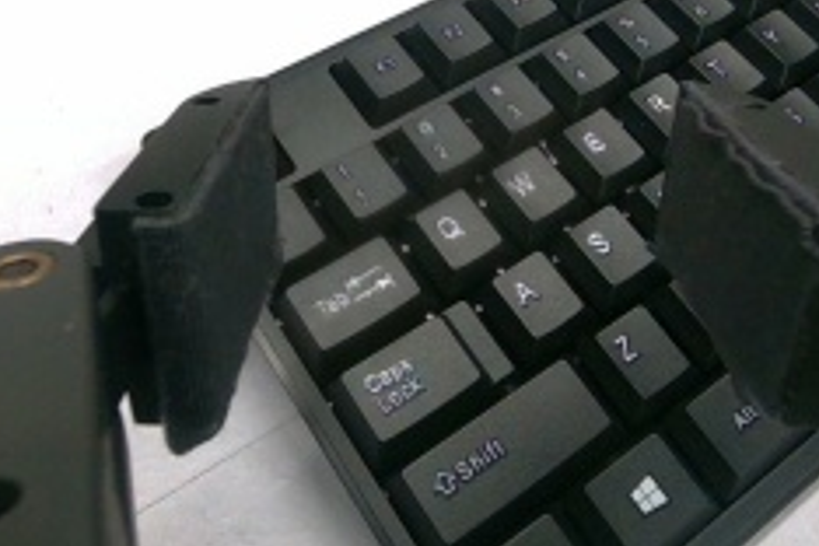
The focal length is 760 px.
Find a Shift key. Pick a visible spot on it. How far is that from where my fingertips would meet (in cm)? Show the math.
Where the fingertips would meet: at (454, 176), depth: about 10.8 cm
Shift key: at (498, 463), depth: about 12.7 cm
Forward = object depth - fingertip depth = 12.7 - 10.8 = 1.9 cm
Right of the fingertips: about 0.8 cm
Down from the fingertips: about 4.7 cm
Distance = sqrt(forward^2 + right^2 + down^2) = sqrt(1.9^2 + 0.8^2 + 4.7^2) = 5.1 cm
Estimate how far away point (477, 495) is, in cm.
12.4
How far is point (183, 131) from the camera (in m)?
0.093
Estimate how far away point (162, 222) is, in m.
0.076
